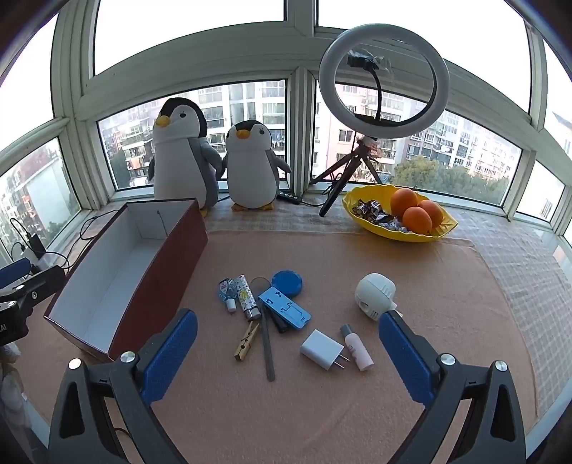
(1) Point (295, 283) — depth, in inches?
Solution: 13.7
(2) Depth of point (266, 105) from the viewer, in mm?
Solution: 473
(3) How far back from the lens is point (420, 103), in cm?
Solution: 42.1
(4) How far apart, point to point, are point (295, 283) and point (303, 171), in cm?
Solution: 31.5
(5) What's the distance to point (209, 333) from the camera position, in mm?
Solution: 291
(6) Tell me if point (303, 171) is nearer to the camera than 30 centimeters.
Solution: No.
